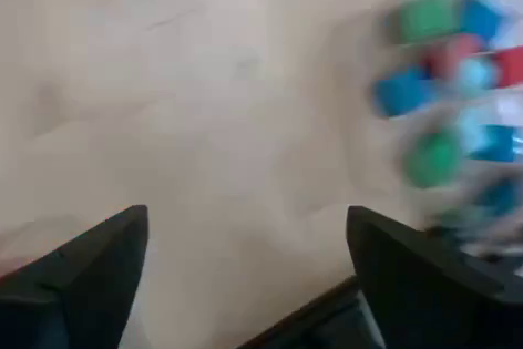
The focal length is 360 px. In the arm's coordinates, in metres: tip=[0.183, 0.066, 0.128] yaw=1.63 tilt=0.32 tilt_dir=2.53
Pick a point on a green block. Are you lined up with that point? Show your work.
Green block: pixel (429, 22)
Spot straight below the gripper: (188, 160)
Offset right in the picture ≈ 0.173 m
Offset up in the picture ≈ 0.099 m
Picture right, in the arm's axes = (cos(yaw), sin(yaw)) = (cos(1.63), sin(1.63)) = (-0.059, 0.998)
Picture up, in the arm's axes = (-sin(yaw), cos(yaw)) = (-0.998, -0.059)
Move = offset right × picture right + offset up × picture up = 0.173 × (-0.059, 0.998) + 0.099 × (-0.998, -0.059) = (-0.109, 0.167) m
Target = tip + move = (0.183, 0.066) + (-0.109, 0.167) = (0.074, 0.233) m
Distance to move = √((-0.109)² + 0.167²) = 0.199 m
Lined up (within 0.02 m)? 0.199 ≥ 0.02, so no
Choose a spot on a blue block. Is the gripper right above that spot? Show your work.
Blue block: pixel (404, 93)
Spot straight below the gripper: (188, 160)
Offset right in the picture ≈ 0.161 m
Offset up in the picture ≈ 0.049 m
Picture right, in the arm's axes = (cos(yaw), sin(yaw)) = (cos(1.63), sin(1.63)) = (-0.059, 0.998)
Picture up, in the arm's axes = (-sin(yaw), cos(yaw)) = (-0.998, -0.059)
Move = offset right × picture right + offset up × picture up = 0.161 × (-0.059, 0.998) + 0.049 × (-0.998, -0.059) = (-0.058, 0.158) m
Target = tip + move = (0.183, 0.066) + (-0.058, 0.158) = (0.125, 0.224) m
Distance to move = √((-0.058)² + 0.158²) = 0.168 m
Lined up (within 0.02 m)? 0.168 ≥ 0.02, so no
